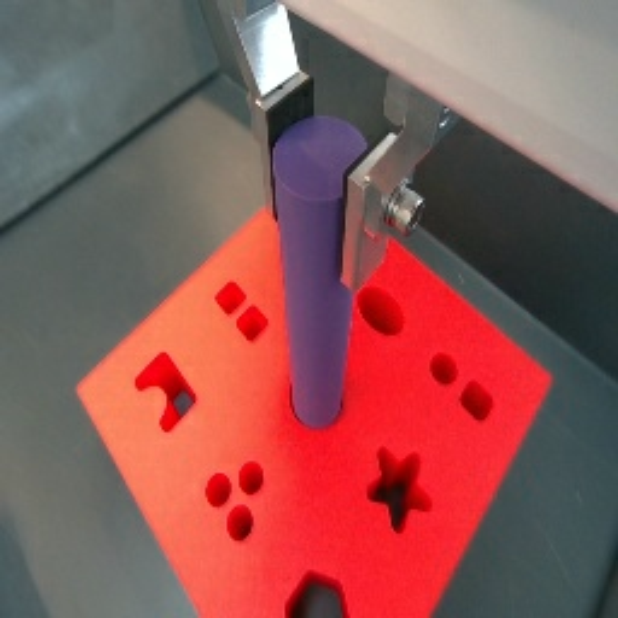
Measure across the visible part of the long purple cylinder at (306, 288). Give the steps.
True size ≈ 14.0 cm
Opposite edges: (296, 412), (322, 116)
Apparent size = √((322 - 296)² + (412 - 116)²) = 297 px
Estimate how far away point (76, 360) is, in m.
0.318
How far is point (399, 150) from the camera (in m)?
0.111
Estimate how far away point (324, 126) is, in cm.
13.0
